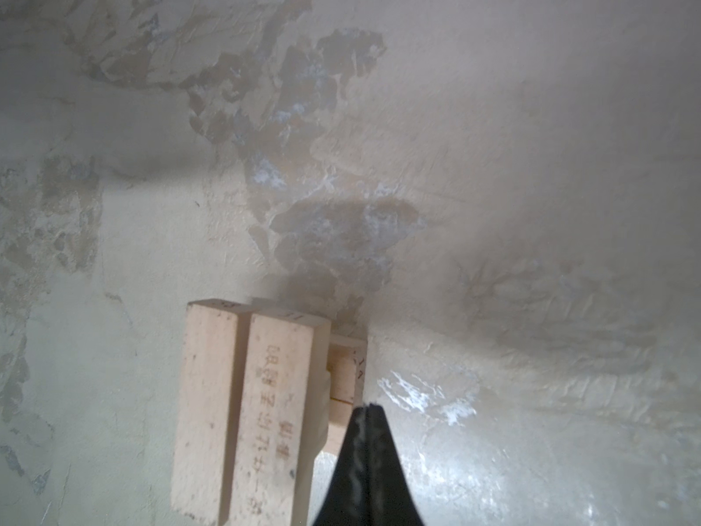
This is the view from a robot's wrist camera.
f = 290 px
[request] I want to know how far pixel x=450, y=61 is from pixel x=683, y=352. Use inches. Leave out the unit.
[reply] 5.8
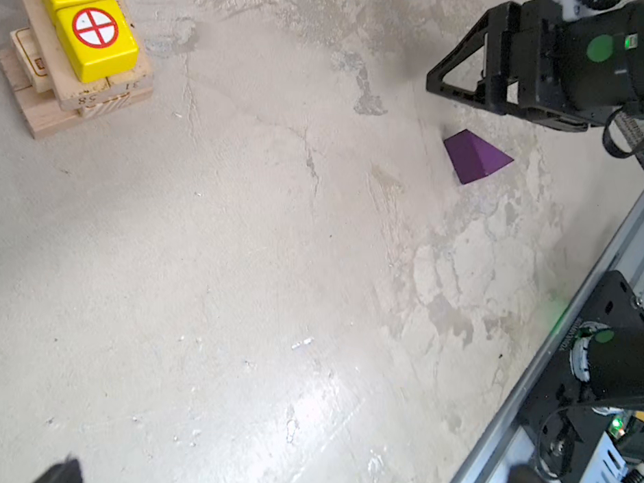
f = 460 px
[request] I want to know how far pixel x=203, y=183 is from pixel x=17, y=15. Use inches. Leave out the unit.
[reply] 5.9
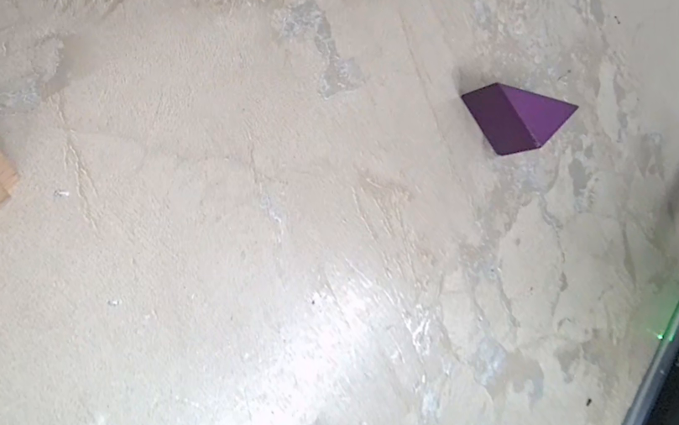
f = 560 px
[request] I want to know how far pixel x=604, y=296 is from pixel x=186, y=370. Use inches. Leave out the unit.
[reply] 10.3
